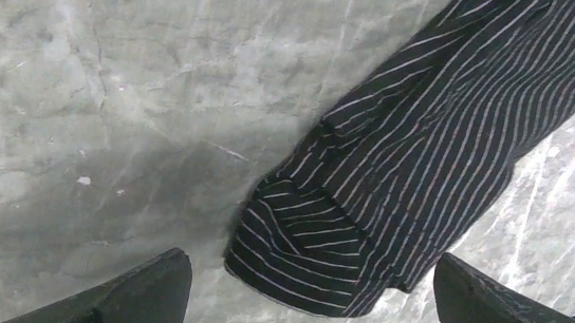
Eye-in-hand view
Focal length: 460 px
Let me know the depth of the striped cloth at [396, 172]. Use meters. Round it.

0.19

To get my fingers lined up with the striped cloth, which way and how far do I move sideways? Use meters. Round it.

right by 0.03

